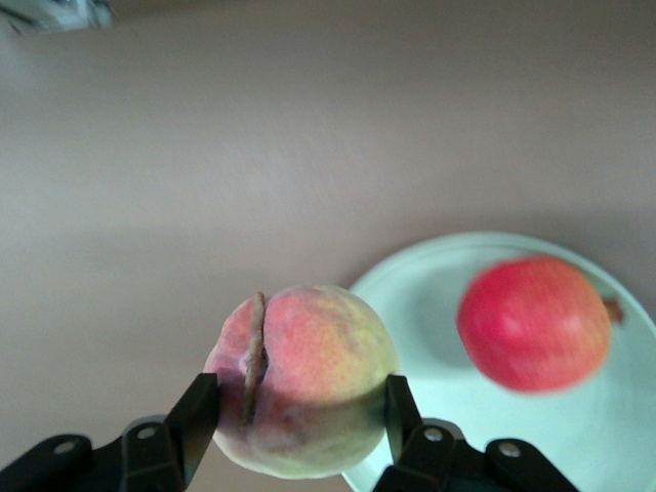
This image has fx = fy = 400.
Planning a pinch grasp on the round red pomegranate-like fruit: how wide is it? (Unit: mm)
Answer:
Roughly 74 mm
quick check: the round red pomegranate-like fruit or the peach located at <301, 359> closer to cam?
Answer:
The peach
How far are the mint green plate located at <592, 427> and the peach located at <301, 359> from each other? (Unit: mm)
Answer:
Roughly 238 mm
